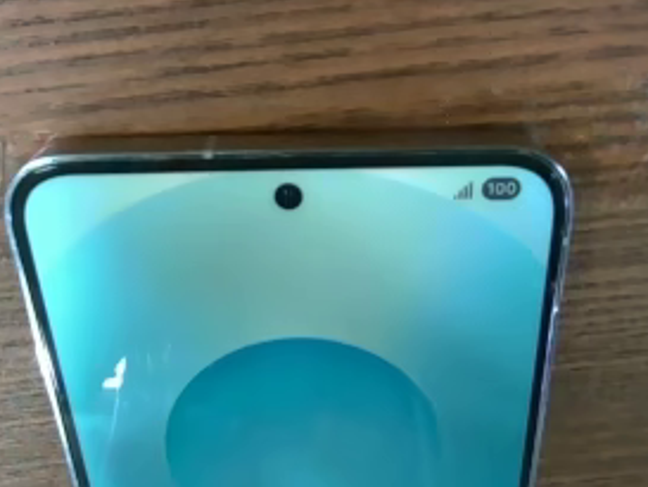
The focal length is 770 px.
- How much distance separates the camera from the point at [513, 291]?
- About 10.2cm.
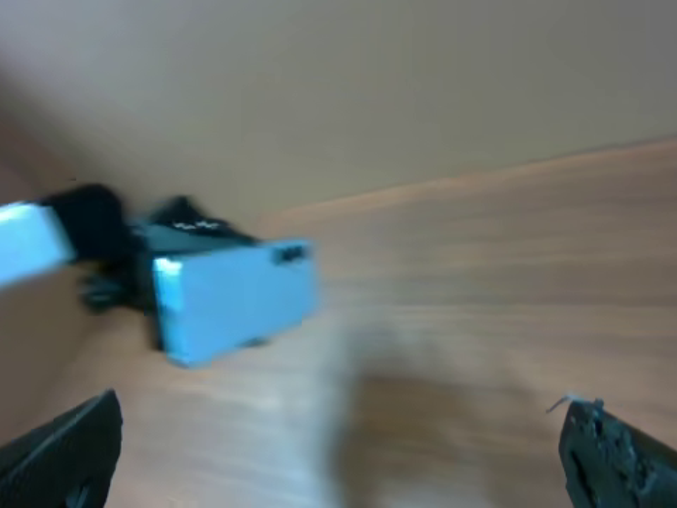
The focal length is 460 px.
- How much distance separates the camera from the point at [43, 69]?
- About 81.9cm.
